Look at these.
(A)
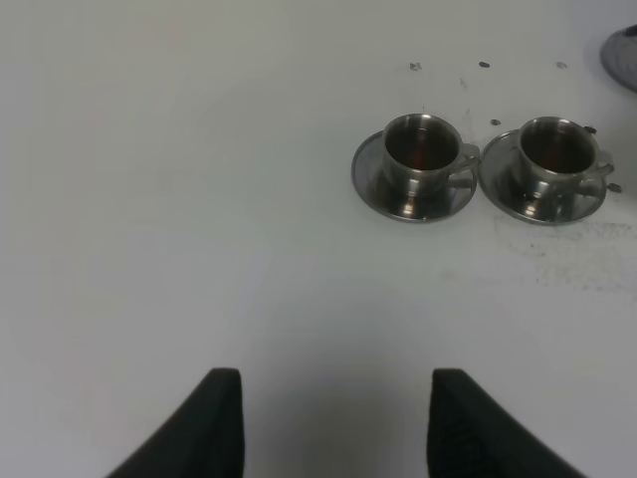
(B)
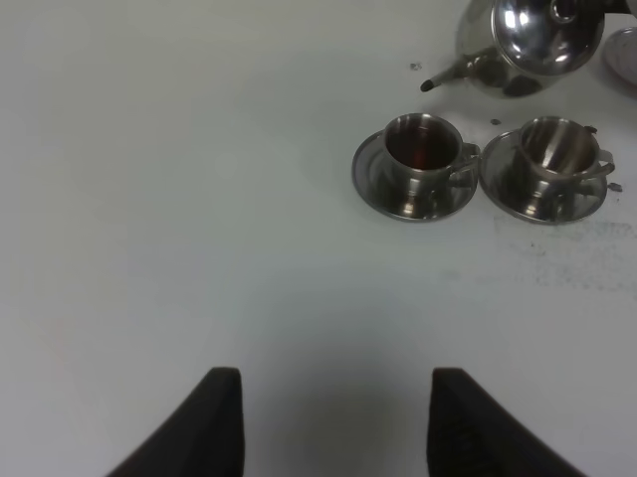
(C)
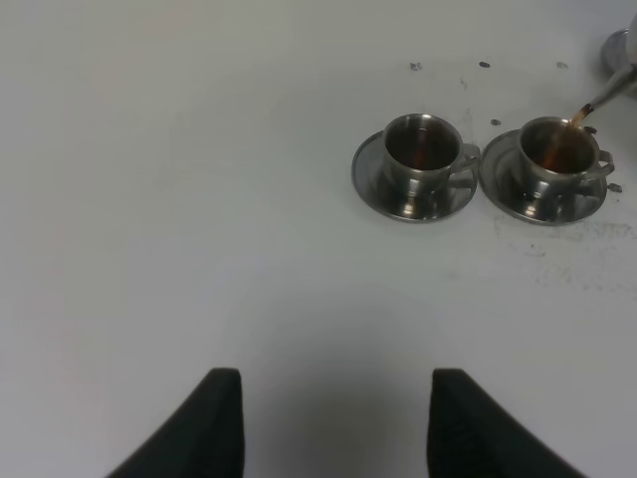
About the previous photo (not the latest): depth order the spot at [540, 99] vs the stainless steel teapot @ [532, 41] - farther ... The spot at [540, 99].
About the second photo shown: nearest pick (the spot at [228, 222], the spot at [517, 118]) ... The spot at [228, 222].
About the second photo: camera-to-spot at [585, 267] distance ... 40.8 centimetres.
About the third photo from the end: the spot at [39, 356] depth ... 36.0 centimetres.
